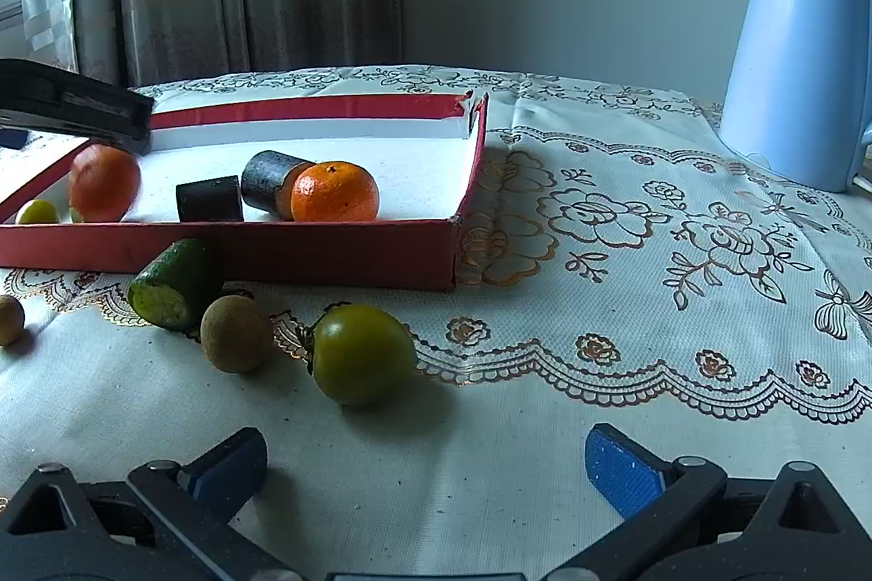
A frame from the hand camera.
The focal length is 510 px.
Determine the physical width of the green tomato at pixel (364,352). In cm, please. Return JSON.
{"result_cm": 3.3}

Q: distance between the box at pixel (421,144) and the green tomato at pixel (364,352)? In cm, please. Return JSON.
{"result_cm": 23.2}

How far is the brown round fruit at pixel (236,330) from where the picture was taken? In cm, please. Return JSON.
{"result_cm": 17.1}

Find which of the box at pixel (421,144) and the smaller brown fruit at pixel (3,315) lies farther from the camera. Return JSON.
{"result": "box"}

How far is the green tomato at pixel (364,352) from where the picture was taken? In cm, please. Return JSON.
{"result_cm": 15.6}

